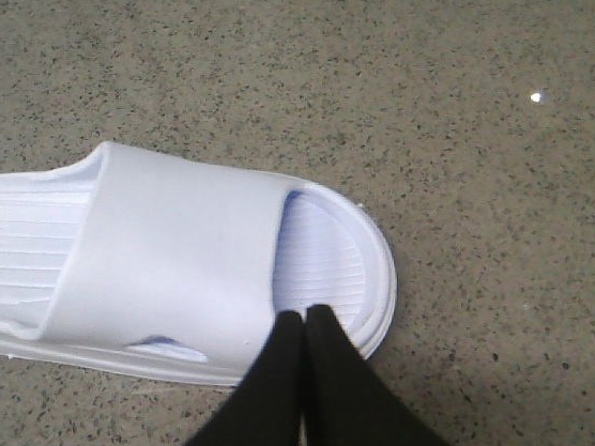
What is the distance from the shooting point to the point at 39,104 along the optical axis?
1.033ft

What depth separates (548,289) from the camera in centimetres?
23.1

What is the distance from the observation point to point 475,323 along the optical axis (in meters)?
0.226

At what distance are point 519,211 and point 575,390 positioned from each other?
83mm

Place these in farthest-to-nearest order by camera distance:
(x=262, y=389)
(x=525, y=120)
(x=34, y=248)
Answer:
(x=525, y=120), (x=34, y=248), (x=262, y=389)

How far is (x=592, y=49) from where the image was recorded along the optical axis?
0.987 ft

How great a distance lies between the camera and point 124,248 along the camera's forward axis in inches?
7.69

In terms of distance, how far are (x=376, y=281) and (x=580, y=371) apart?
9.0 cm

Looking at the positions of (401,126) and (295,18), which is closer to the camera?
(401,126)

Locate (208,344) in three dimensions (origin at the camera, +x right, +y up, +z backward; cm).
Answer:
(-3.3, -4.5, -19.4)

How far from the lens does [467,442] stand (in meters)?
0.204

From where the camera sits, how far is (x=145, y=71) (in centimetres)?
32.2

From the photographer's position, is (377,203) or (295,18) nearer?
(377,203)

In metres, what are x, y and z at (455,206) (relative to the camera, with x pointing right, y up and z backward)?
(0.077, 0.008, -0.256)

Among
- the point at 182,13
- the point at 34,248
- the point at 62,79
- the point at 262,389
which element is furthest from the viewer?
the point at 182,13

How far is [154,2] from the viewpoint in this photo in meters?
0.356

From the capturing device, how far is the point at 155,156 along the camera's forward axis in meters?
0.228

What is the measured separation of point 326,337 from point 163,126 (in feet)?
0.753

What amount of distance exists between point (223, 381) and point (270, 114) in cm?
15.0

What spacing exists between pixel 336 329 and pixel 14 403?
185 mm

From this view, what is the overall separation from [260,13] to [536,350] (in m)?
0.258

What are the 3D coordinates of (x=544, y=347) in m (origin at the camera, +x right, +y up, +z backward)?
(0.102, -0.051, -0.219)

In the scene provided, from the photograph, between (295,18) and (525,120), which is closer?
(525,120)
